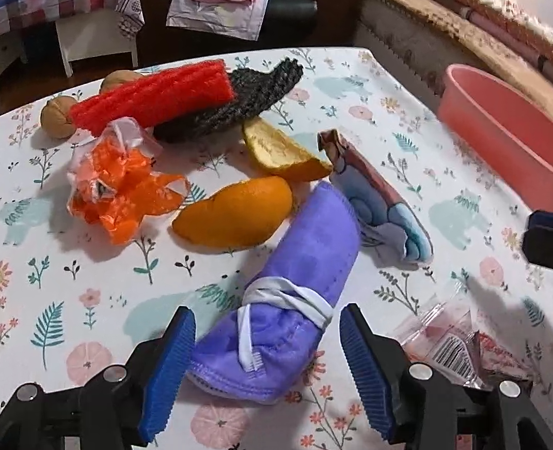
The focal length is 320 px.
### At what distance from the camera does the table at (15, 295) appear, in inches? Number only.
4.8

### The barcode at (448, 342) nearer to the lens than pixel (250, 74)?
Yes

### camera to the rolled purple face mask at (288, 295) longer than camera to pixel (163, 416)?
Yes

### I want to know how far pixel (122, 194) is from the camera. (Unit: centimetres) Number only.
13.8

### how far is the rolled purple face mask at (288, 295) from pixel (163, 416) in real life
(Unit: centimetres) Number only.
6.4

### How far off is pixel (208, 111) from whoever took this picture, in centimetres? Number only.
16.5

